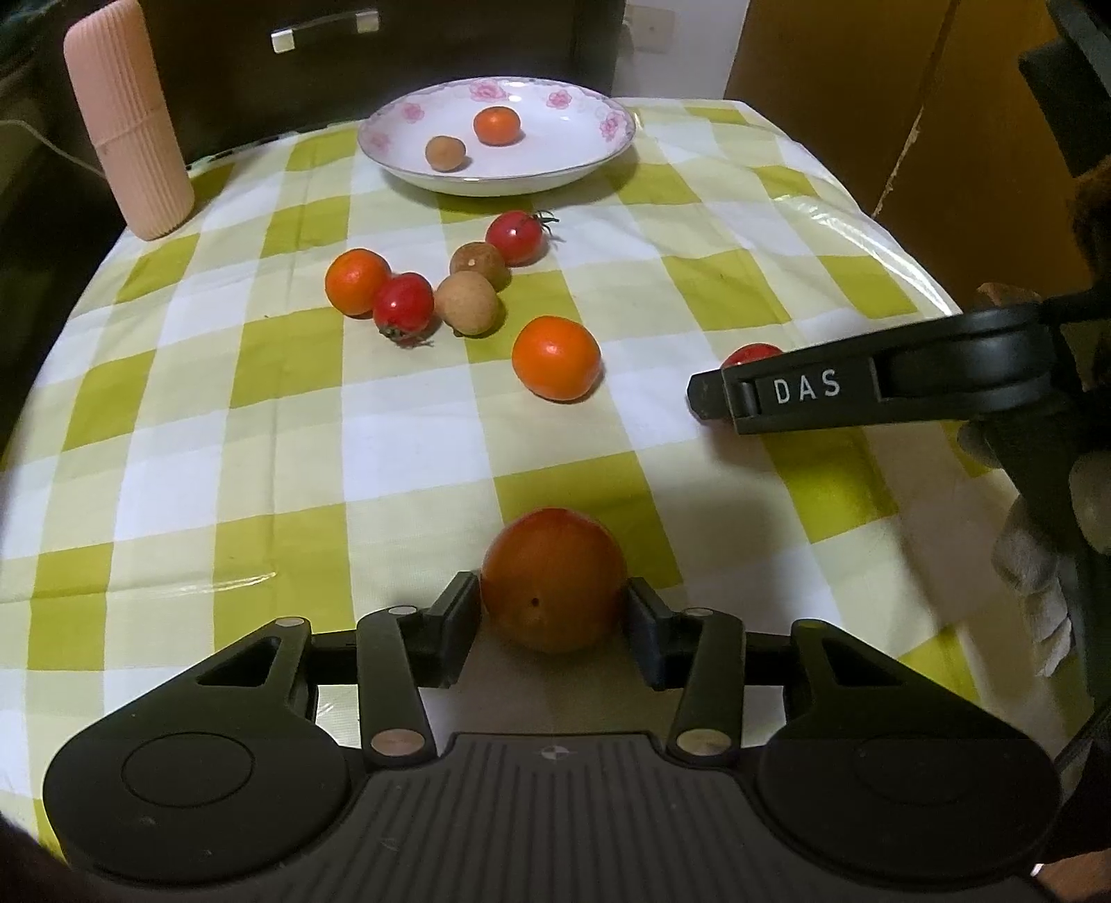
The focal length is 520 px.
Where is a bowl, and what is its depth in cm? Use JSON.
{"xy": [573, 130], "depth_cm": 32.1}
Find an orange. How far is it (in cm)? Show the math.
Position in the image: (557, 358)
Endpoints: (518, 334), (595, 382)
Size in the image = sqrt((595 - 518)^2 + (382 - 334)^2) = 91 px
True size: about 3.5 cm
Distance = focal length * true size / size in the image = 520 * 3.5 / 91 = 20.0 cm
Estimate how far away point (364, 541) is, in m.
0.176
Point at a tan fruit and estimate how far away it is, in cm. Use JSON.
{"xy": [469, 305], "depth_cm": 21.3}
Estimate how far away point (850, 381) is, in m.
0.096
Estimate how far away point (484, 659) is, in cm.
15.8
